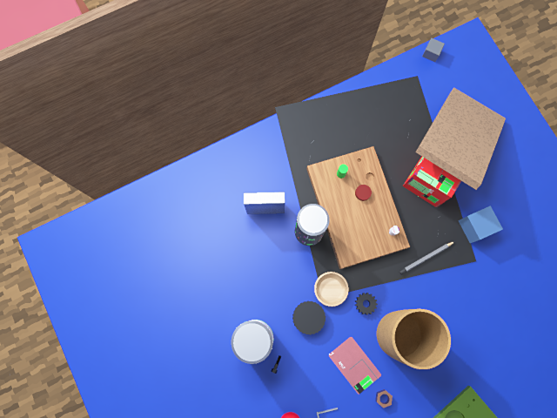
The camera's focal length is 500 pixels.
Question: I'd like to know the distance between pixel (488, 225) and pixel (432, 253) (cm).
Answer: 11.0 cm

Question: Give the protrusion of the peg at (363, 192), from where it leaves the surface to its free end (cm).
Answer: 1.0 cm

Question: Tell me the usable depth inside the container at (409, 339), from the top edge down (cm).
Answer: 13.9 cm

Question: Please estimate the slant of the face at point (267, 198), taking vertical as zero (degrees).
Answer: 89°

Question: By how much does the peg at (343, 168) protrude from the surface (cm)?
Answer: 3.5 cm

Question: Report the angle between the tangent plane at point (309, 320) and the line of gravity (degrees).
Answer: 90°

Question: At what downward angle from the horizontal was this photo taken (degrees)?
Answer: 78°

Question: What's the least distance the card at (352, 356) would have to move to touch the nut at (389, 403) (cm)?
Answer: 1.6 cm

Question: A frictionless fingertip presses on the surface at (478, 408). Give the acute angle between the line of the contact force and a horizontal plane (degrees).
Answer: 90°

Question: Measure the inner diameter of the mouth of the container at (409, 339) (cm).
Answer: 8.2 cm

